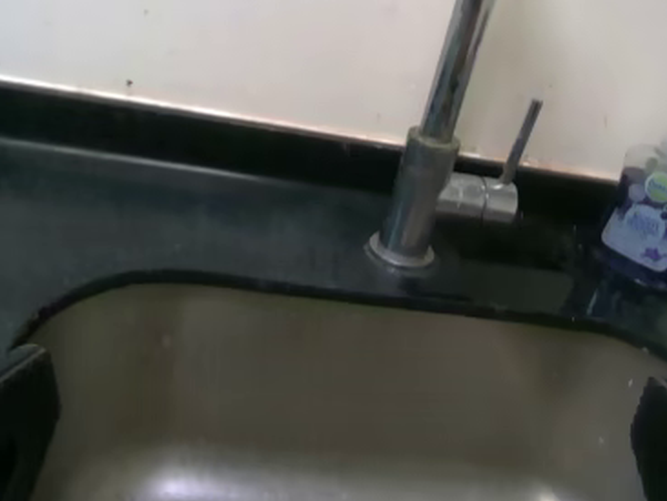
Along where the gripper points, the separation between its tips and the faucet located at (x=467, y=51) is 28.8 cm.
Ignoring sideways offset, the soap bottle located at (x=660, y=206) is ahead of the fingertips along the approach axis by 30.6 cm.
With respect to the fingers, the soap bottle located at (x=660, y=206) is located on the right.
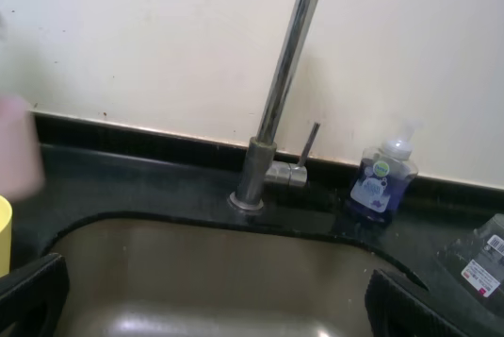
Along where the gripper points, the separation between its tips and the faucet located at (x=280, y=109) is 28.8 cm.
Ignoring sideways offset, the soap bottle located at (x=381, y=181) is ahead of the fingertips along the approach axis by 30.5 cm.
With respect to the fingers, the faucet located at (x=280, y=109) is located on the right.
